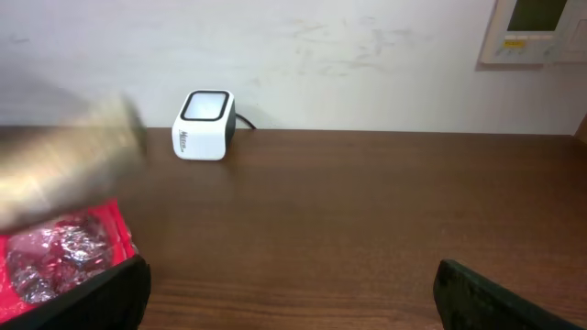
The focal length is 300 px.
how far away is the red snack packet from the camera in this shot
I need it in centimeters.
26.5 centimeters
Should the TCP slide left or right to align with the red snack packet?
Left
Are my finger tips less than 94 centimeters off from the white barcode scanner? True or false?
True
